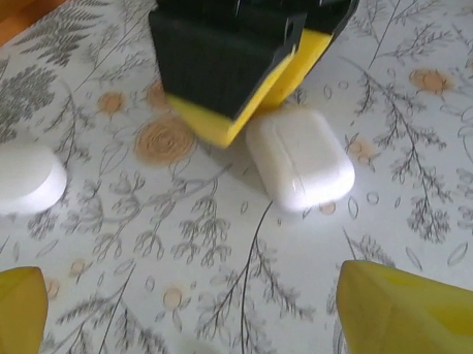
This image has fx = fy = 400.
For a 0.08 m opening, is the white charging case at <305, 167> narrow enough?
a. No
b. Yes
b. Yes
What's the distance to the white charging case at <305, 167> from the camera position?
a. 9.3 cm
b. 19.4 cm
b. 19.4 cm
